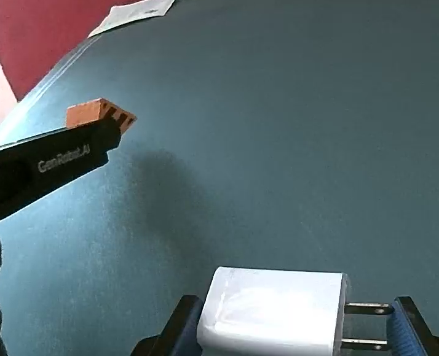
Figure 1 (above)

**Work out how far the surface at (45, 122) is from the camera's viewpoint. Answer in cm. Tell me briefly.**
Estimated at 37 centimeters.

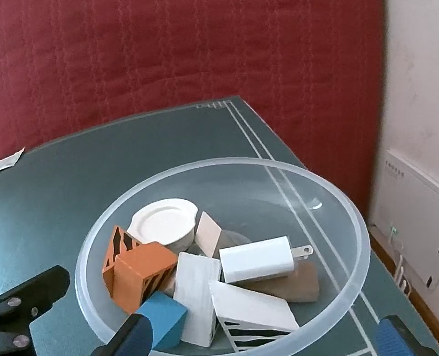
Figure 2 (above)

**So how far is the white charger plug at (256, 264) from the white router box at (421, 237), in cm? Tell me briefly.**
It's about 77 centimeters.

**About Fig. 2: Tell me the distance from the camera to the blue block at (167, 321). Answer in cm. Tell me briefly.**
Close to 14 centimeters.

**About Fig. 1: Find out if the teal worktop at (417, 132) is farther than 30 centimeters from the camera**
No

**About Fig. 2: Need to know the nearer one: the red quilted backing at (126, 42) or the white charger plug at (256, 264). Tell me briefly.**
The white charger plug is closer.

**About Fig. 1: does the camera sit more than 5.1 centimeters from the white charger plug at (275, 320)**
Yes

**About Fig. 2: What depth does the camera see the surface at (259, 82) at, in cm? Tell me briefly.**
I'd say 59 centimeters.

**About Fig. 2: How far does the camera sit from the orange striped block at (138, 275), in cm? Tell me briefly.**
Roughly 15 centimeters.

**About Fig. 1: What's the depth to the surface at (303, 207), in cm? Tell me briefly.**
It's roughly 18 centimeters from the lens.

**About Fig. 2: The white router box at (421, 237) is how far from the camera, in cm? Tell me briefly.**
Somewhere near 64 centimeters.

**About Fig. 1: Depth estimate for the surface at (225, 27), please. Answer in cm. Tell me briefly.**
Roughly 39 centimeters from the viewpoint.

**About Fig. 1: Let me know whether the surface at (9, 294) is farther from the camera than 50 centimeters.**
No

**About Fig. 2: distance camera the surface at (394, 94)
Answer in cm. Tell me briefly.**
About 70 centimeters.

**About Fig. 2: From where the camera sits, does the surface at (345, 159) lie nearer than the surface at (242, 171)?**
No

